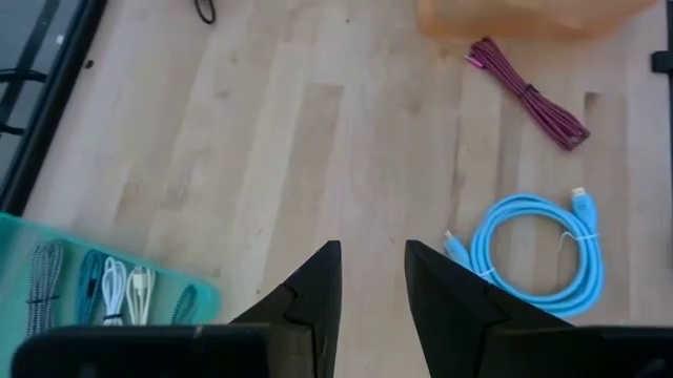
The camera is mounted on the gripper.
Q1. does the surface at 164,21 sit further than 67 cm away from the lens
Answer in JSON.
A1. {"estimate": false}

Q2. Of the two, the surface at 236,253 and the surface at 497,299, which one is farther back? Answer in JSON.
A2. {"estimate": "surface at 236,253"}

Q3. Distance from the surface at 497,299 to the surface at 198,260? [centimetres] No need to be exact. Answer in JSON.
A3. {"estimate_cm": 37}

